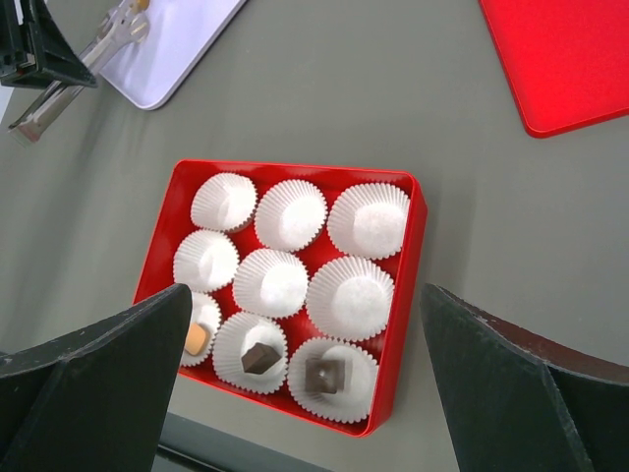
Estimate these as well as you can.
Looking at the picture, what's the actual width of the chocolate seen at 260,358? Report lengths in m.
The breadth of the chocolate seen at 260,358 is about 0.030m.
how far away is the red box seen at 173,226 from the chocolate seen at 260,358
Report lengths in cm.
The straight-line distance between the chocolate seen at 260,358 and the red box seen at 173,226 is 16.4cm.
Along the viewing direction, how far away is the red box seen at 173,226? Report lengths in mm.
Along the camera's viewing axis, the red box seen at 173,226 is 398mm out.
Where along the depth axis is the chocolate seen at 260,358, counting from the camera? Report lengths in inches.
The distance from the camera to the chocolate seen at 260,358 is 13.4in.
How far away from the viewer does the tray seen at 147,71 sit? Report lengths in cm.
Relative to the camera, the tray seen at 147,71 sits at a depth of 54.5cm.
